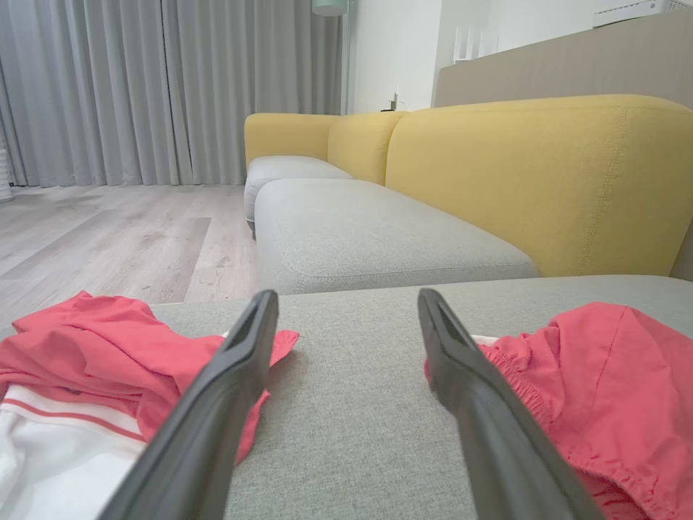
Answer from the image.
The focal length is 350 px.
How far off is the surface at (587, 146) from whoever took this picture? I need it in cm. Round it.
Somewhere near 70 centimetres.
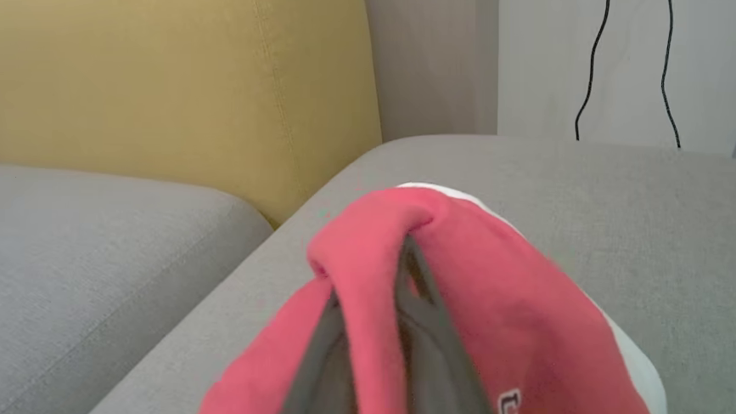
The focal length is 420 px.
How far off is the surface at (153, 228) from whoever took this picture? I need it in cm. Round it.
Somewhere near 52 centimetres.
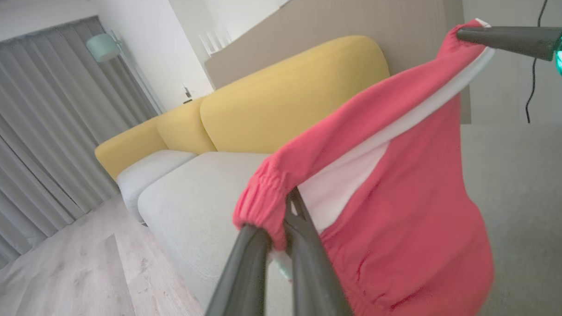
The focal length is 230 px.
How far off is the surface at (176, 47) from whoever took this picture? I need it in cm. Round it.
Somewhere near 185 centimetres.
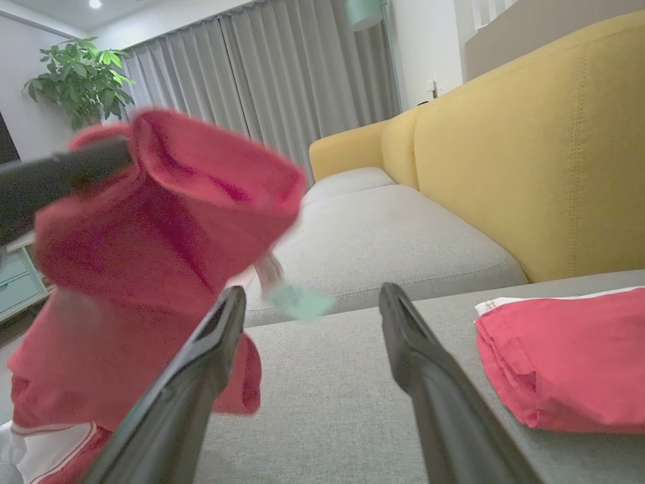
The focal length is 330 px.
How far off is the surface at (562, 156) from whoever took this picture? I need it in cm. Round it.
Somewhere near 51 centimetres.
